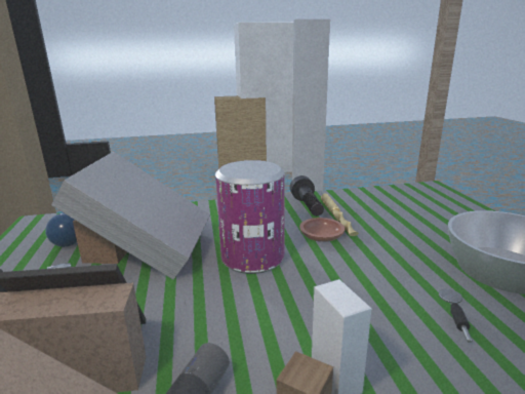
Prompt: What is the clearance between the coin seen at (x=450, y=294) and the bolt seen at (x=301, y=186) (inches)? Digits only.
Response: 8

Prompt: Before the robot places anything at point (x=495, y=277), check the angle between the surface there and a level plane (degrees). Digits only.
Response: 66

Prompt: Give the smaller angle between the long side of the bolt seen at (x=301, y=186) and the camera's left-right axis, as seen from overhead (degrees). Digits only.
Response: 82

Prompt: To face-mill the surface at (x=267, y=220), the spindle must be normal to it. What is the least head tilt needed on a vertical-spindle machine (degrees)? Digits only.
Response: 90

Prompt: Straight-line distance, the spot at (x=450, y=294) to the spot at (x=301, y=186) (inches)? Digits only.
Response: 11

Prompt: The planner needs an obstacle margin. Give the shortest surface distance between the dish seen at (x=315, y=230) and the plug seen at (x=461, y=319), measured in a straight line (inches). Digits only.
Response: 6

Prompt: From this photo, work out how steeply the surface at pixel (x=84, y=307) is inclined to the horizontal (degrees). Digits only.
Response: 0

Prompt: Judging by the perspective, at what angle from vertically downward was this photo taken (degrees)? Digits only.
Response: 68

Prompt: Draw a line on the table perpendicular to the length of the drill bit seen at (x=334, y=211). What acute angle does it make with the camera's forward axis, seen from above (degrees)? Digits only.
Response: 82

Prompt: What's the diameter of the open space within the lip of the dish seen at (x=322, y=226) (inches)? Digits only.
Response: 2

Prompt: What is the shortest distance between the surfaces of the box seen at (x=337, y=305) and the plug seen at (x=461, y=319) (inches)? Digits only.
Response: 4

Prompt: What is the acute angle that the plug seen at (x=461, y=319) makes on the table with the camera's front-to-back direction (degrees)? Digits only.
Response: 12

